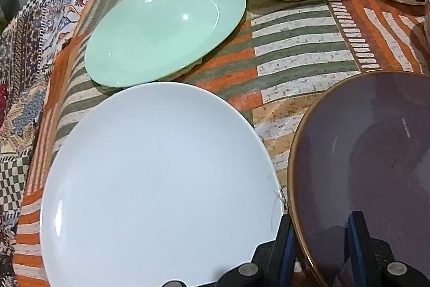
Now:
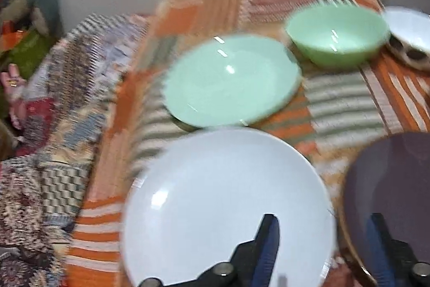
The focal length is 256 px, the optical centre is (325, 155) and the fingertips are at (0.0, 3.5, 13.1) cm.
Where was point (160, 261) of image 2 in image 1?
[72, 263]
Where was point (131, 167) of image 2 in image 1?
[53, 149]
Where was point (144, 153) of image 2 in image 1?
[63, 129]
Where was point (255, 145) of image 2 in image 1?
[178, 103]
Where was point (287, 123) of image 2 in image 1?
[224, 69]
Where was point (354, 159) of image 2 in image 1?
[314, 111]
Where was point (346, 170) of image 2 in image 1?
[302, 128]
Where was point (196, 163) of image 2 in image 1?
[109, 136]
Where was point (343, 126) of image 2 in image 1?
[299, 66]
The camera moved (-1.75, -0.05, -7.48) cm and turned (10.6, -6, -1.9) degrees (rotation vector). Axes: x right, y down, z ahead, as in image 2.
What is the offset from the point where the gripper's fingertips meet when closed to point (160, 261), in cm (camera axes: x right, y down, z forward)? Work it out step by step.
In image 1: (72, 263)
Lens distortion: too large to triangulate
Estimated depth ≈ 17.3 cm
Right of the camera ≈ -14.2 cm
Down from the camera ≈ 9.2 cm
Offset = (right, down, depth) − fingertips = (-14.2, 9.2, 17.3) − (0.0, 3.5, 13.1) = (-14.2, 5.7, 4.2) cm
Between the fingers? no
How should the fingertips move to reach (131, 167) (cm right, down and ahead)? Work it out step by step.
In image 1: (53, 149)
Lens distortion: too large to triangulate
Estimated depth ≈ 23.8 cm
Right of the camera ≈ -22.9 cm
Down from the camera ≈ 1.5 cm
Offset = (right, down, depth) − fingertips = (-22.9, 1.5, 23.8) − (0.0, 3.5, 13.1) = (-22.9, -2.0, 10.7) cm
Between the fingers? no
